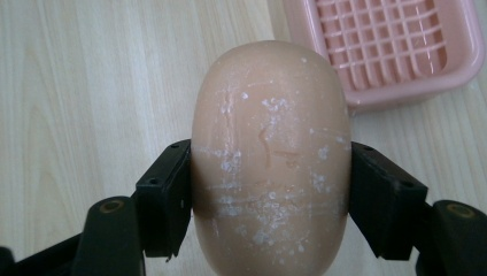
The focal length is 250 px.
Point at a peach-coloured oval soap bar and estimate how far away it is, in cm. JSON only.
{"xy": [271, 142], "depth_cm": 7.2}
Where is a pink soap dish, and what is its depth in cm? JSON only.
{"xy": [401, 46], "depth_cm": 14.3}
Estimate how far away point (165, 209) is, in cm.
6.6
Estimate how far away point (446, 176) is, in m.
0.151
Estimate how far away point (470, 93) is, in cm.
15.4
